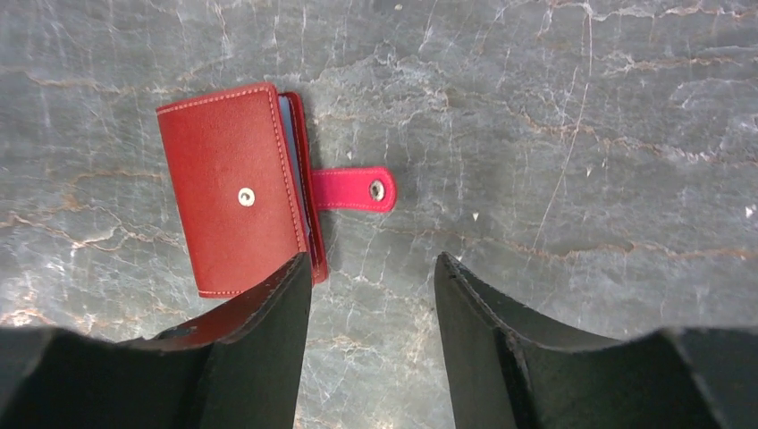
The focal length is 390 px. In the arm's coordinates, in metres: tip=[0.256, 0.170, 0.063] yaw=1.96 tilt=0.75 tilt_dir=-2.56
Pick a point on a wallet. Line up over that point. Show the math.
Wallet: at (251, 192)
Where the gripper would land: (393, 230)
Gap right in the image ~ -0.068 m
Gap up in the image ~ 0.021 m
Image right, in the arm's axes = (cos(yaw), sin(yaw)) = (cos(1.96), sin(1.96)) = (-0.379, 0.925)
Image up, in the arm's axes = (-sin(yaw), cos(yaw)) = (-0.925, -0.379)
Move = gap right * image right + gap up * image up = -0.068 * (-0.379, 0.925) + 0.021 * (-0.925, -0.379) = (0.006, -0.071) m
Target = tip + move = (0.256, 0.170) + (0.006, -0.071) = (0.262, 0.099) m
Distance to move = sqrt(0.006**2 + (-0.071)**2) = 0.071 m
Lined up before the move (within 0.02 m)? 0.071 >= 0.02, so no
